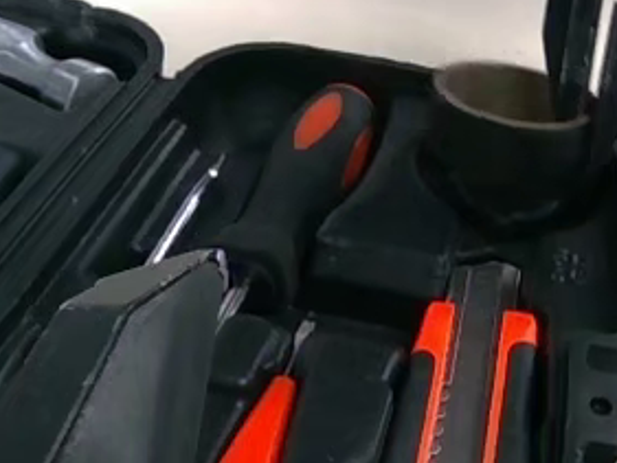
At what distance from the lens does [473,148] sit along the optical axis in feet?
0.75

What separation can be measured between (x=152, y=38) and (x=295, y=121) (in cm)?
6.0

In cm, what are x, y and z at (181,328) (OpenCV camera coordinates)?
(-1.3, 1.0, 9.2)

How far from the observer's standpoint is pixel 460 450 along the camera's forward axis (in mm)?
175

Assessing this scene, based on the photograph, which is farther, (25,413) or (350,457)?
(350,457)

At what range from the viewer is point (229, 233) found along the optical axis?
224 mm

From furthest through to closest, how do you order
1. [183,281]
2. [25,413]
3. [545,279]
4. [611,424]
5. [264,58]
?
[264,58], [545,279], [611,424], [183,281], [25,413]

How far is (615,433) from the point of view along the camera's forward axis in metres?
0.17

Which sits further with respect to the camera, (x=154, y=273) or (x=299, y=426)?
(x=299, y=426)

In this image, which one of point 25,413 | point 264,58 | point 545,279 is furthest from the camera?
point 264,58

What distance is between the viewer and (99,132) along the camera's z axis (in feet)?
0.81

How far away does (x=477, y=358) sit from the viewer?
19.3 cm

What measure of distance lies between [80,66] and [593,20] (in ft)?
0.51

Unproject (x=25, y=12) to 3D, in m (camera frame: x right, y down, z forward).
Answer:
(-0.091, -0.072, 0.299)

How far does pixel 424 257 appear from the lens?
22.2cm

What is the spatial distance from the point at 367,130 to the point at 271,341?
0.09m

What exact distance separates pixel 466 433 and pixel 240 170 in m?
0.11

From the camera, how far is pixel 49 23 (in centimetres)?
29.7

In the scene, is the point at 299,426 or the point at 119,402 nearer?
the point at 119,402

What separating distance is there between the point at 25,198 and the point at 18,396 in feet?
0.53

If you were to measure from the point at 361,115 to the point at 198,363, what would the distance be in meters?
0.18

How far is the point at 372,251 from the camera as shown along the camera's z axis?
0.22m

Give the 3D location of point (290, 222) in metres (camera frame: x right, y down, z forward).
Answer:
(-0.004, -0.002, 0.228)
